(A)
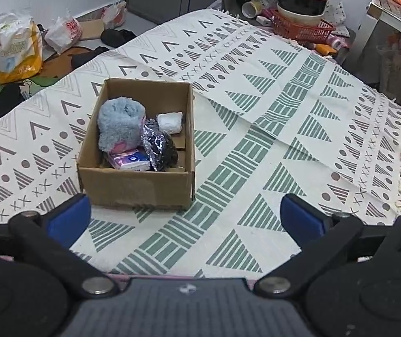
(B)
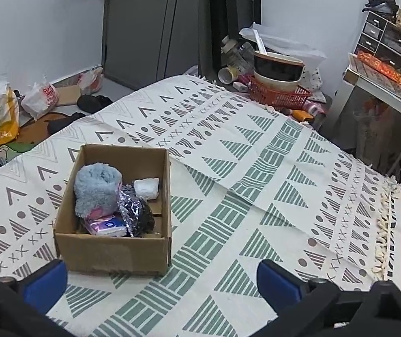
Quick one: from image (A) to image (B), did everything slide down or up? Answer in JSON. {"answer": "down"}
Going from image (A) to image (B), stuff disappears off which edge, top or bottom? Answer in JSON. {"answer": "bottom"}
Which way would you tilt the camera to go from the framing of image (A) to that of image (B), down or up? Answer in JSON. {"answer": "up"}
